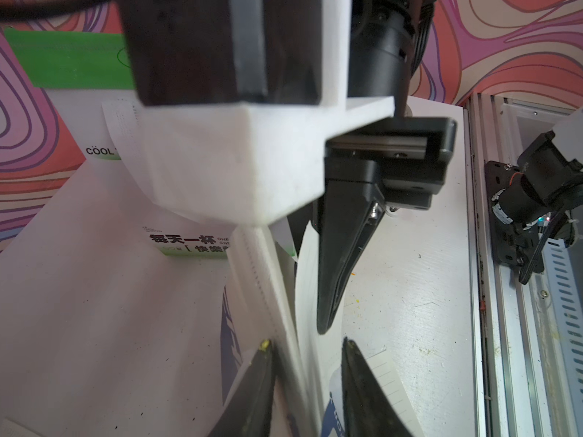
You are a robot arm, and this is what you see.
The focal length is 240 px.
1. Which lies at a shorter distance from the camera: the point at 500,128 or the point at 198,247?
1) the point at 500,128
2) the point at 198,247
2)
2. Could you estimate how far the point at 330,67 is from the camera?
1) 1.1 inches
2) 2.2 inches
2)
3. Depth estimate for the point at 68,73, please.
1) 7.7 inches
2) 15.1 inches
3) 3.9 inches
4) 29.8 inches
1)
4. What's the camera depth reading for the point at 274,319?
1) 3.9 inches
2) 2.0 inches
3) 1.0 inches
1)
5. Is it the case that the point at 550,200 is closer to the camera than the point at 70,97?
1) No
2) Yes
1)
